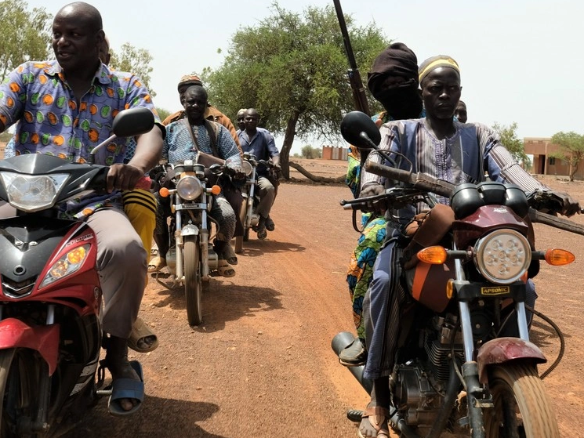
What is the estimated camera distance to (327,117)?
32992 millimetres

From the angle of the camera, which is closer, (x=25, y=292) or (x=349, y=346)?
(x=25, y=292)

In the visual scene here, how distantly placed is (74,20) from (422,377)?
104 inches

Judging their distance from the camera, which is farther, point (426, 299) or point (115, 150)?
point (115, 150)

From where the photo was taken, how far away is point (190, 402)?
4.44 meters

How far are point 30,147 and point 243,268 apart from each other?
16.9 feet

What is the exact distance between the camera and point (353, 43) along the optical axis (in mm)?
31590

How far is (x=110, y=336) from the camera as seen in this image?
3.84 meters

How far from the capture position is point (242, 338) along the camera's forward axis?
5.91m

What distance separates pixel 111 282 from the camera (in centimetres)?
341

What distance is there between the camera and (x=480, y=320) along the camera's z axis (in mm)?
3060

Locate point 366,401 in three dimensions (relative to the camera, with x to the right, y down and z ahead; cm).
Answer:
(50, 122, 459)

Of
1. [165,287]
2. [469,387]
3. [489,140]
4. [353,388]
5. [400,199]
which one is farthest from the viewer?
[165,287]

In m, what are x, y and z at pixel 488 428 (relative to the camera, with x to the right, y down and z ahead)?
(0.83, 0.89, 2.85)

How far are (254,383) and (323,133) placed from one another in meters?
30.5

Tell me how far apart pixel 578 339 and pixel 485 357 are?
386 cm

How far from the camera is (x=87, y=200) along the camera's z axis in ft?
12.6

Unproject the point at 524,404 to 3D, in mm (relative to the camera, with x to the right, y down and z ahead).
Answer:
(862, 689, 2497)

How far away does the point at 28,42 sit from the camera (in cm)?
3320

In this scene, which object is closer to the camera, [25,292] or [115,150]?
[25,292]

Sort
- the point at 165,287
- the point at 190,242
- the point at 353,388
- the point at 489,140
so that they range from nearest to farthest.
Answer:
1. the point at 489,140
2. the point at 353,388
3. the point at 190,242
4. the point at 165,287

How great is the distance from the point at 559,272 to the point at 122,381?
7.58 metres

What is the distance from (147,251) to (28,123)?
102cm
